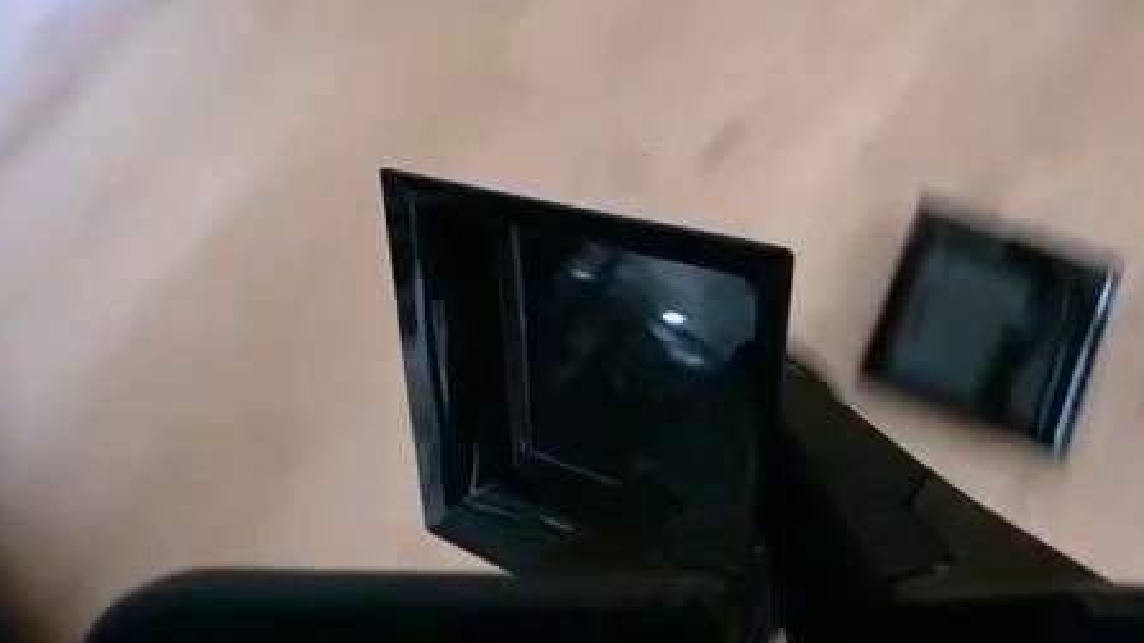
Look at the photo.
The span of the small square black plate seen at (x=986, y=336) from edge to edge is 2.6 inches.
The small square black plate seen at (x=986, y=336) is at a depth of 10.6 inches.
